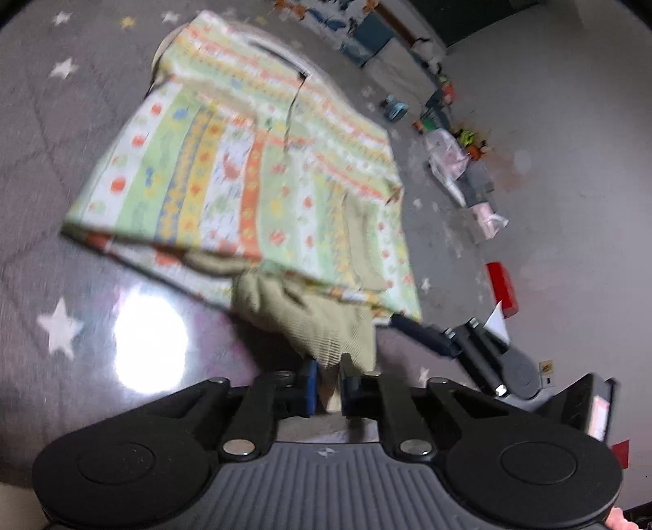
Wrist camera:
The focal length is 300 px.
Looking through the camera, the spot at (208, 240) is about 15.1 centimetres away.
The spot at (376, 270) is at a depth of 28.3 centimetres.
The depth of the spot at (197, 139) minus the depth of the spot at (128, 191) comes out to 4.3 centimetres.
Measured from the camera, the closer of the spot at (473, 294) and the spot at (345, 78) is the spot at (345, 78).
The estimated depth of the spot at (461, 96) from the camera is 213.2 centimetres.
